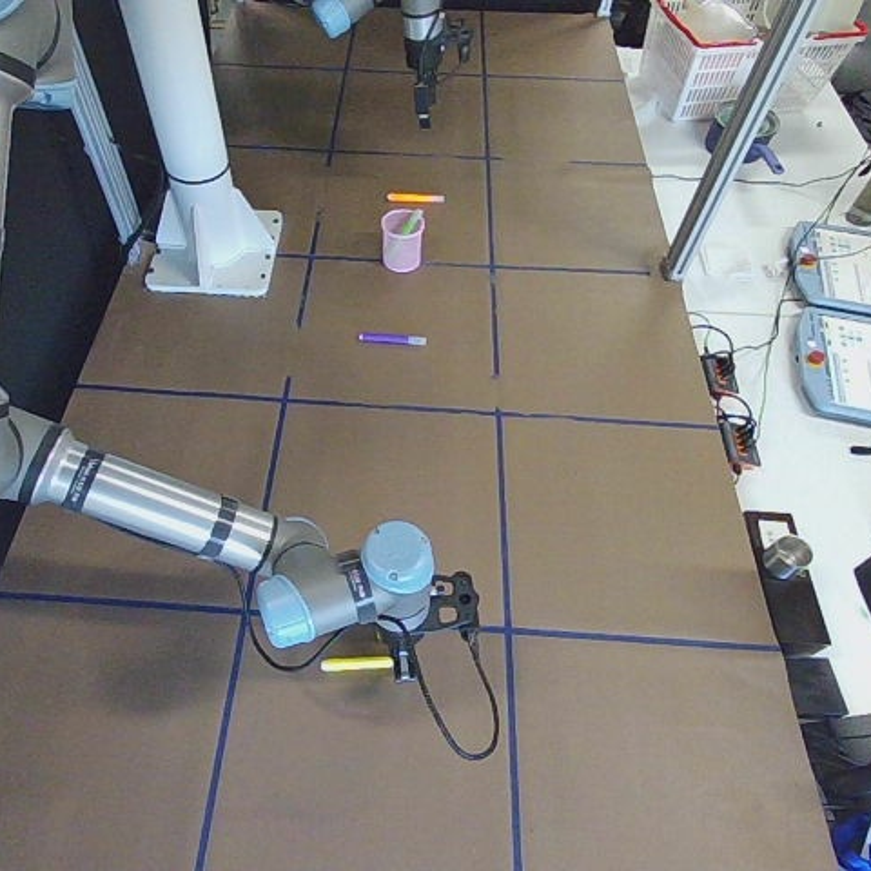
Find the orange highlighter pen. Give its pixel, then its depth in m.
(394, 196), 1.603 m
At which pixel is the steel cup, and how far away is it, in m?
(784, 556), 1.082 m
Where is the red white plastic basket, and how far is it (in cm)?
(704, 58), 181.9 cm
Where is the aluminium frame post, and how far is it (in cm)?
(781, 28), 103.3 cm
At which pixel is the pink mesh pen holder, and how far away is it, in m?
(403, 254), 1.439 m
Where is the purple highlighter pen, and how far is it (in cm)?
(411, 340), 133.8 cm
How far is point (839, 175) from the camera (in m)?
1.827
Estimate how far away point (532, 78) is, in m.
1.924
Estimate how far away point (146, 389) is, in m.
1.268
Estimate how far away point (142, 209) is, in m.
1.407
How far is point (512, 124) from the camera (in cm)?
178.8
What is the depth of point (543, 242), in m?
1.511
